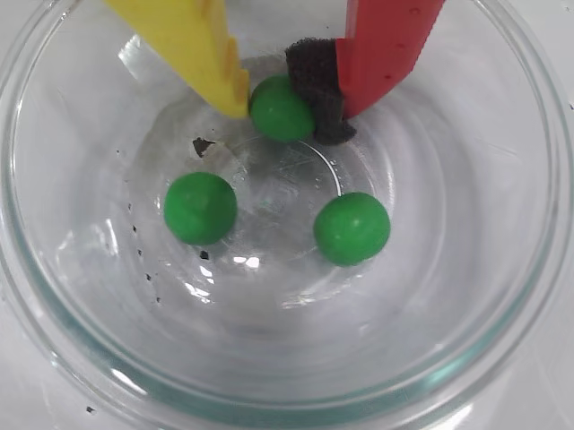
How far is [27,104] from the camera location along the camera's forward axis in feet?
0.377

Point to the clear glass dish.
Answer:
(81, 358)

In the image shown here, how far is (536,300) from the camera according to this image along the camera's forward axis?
0.102m
